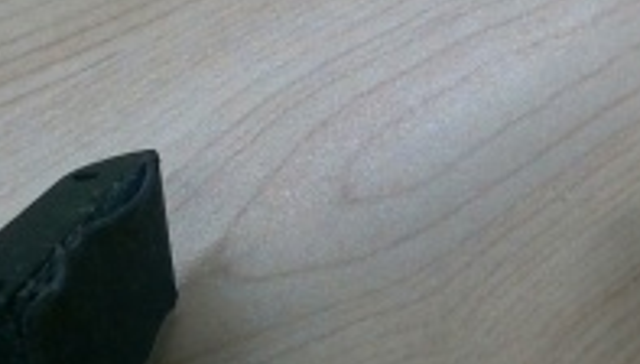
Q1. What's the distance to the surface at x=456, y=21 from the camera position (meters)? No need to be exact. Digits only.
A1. 0.12

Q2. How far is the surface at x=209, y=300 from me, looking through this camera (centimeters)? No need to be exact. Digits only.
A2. 10

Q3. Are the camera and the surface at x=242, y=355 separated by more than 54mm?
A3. yes

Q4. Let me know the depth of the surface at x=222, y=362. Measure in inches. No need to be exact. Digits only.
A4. 4

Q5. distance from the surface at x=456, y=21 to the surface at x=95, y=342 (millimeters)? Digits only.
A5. 80

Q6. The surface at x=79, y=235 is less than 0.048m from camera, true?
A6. no

